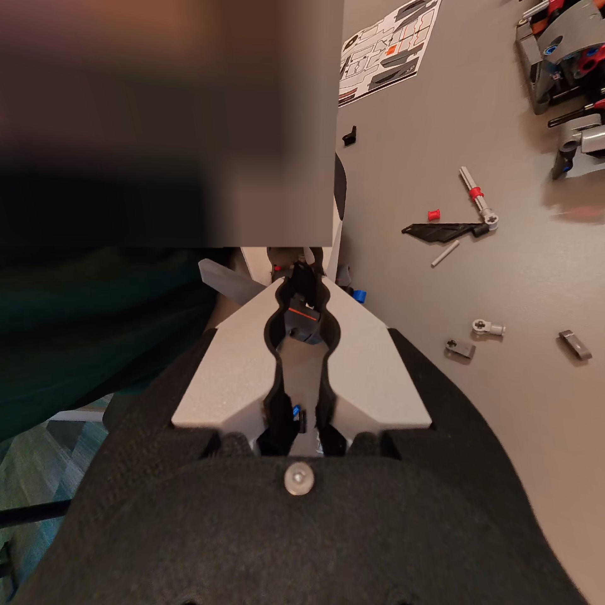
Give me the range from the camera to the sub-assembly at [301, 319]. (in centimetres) 16.8
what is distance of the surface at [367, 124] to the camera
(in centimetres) 29.6
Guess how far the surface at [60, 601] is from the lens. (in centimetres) 3.6
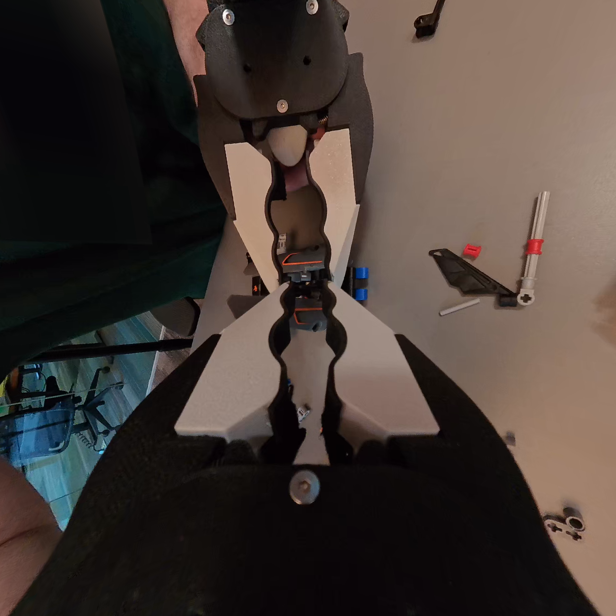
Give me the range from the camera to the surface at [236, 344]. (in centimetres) 8.9
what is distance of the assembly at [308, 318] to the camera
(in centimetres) 14.2
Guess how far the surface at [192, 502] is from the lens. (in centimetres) 4.7
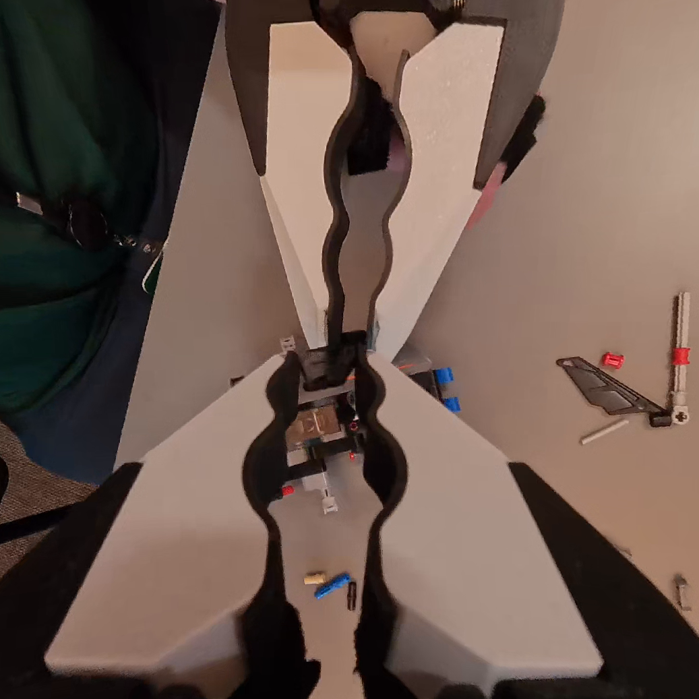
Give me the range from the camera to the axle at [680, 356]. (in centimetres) 26.9
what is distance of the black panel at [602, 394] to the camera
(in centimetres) 28.0
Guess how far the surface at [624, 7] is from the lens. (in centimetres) 29.3
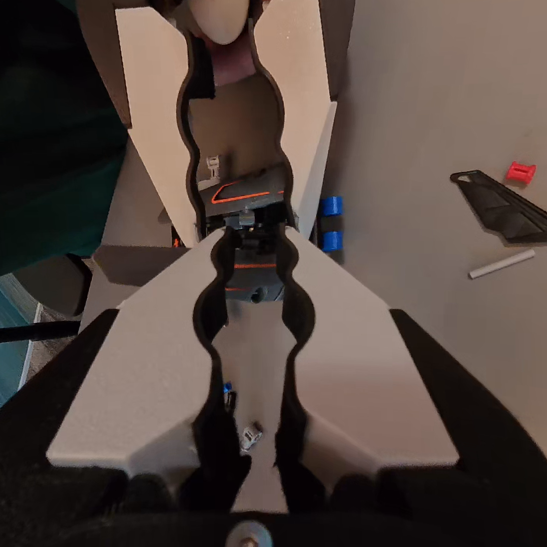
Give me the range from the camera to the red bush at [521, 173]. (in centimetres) 15.9
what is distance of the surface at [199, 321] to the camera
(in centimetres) 9.2
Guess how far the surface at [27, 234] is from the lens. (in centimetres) 29.9
